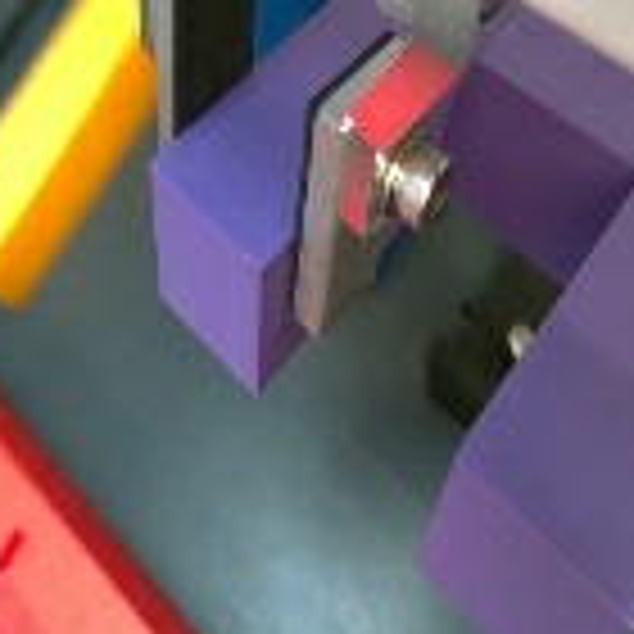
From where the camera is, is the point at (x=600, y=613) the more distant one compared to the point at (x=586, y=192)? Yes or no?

no

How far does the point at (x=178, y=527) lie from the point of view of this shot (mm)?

305mm

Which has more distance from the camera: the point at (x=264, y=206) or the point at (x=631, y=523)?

the point at (x=264, y=206)

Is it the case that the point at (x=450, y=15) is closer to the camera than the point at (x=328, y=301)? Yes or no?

yes

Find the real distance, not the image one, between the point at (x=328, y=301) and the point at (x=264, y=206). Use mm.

20mm

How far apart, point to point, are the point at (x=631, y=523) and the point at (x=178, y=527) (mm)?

220mm

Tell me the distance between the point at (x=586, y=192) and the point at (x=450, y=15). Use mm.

73mm

